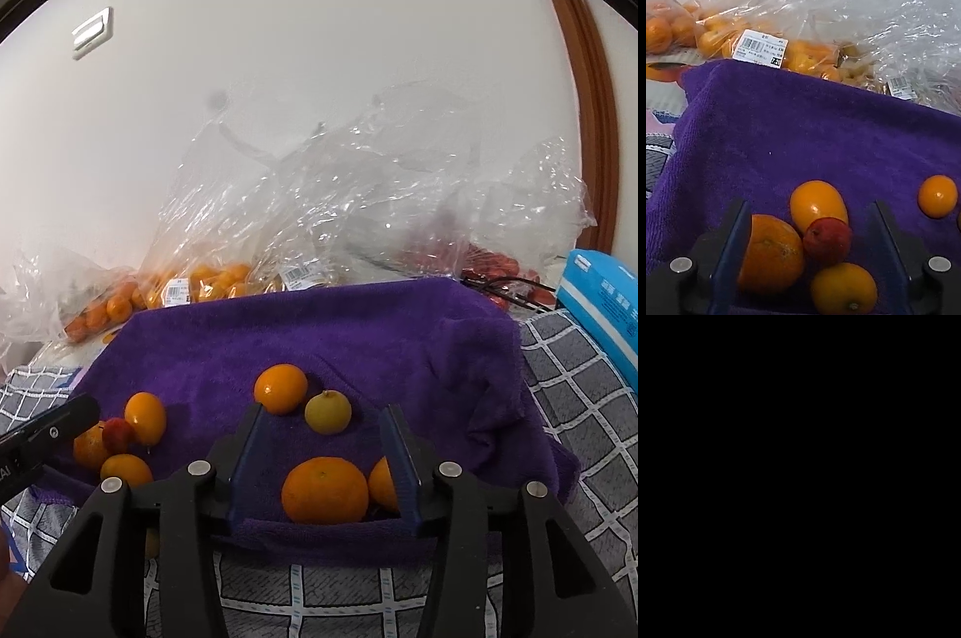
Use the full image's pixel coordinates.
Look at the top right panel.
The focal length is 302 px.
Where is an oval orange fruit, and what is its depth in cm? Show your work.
Location: (818, 204)
Edges: (789, 210), (843, 201)
Size in the image = sqrt((843 - 789)**2 + (210 - 201)**2) = 55 px
Actual size ~ 3.2 cm
Depth = focal length * actual size / size in the image = 302 * 3.2 / 55 = 17.6 cm
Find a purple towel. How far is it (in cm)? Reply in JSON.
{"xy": [840, 133], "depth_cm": 26.6}
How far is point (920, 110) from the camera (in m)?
0.289
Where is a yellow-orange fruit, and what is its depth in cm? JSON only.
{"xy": [843, 289], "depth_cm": 12.5}
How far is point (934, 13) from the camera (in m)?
0.303
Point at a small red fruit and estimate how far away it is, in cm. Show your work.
Location: (826, 240)
Edges: (802, 242), (851, 242)
Size in the image = 851 - 802 = 49 px
Actual size ~ 2.4 cm
Depth = focal length * actual size / size in the image = 302 * 2.4 / 49 = 14.8 cm
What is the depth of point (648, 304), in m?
0.056
